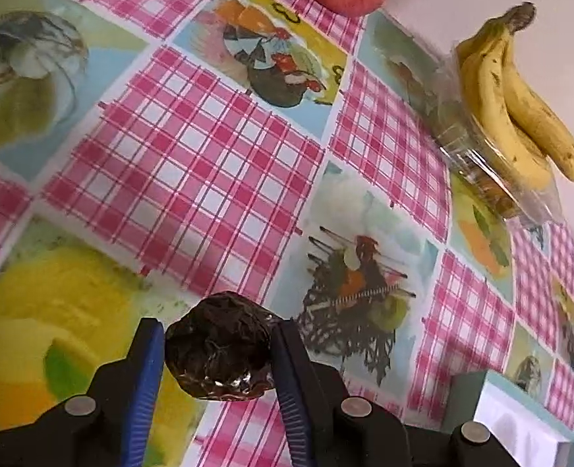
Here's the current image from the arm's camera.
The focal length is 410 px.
What distance separates point [464, 84] from point [138, 436]? In inches, please.
Answer:
13.6 inches
What distance is point [464, 84] from the camera at? In inches, please.
Answer:
12.2 inches
Depth to point [344, 268], please. In inches, please.
Answer:
9.7 inches
In this photo, does point [483, 33] lie less than 20 inches from the point the shot was taken from?
Answer:
yep
What's the depth to point [524, 180]? In inches, please.
Answer:
12.8 inches
Depth to point [178, 64], please. In inches, please.
Answer:
8.8 inches
